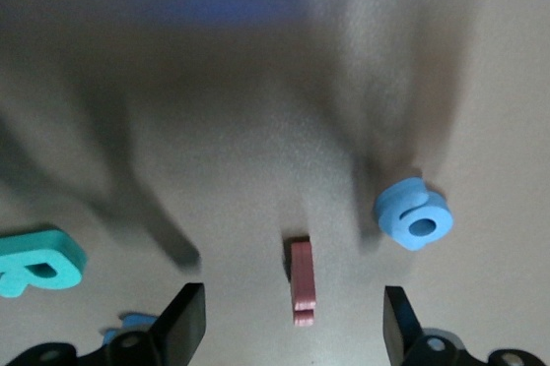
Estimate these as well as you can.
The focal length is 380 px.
The range from the camera to the small red letter located at [302, 280] is 15 cm.
Measured in the wrist cam image, the small red letter located at [302, 280]'s vertical distance from the end effector's aim line is 2 cm up.
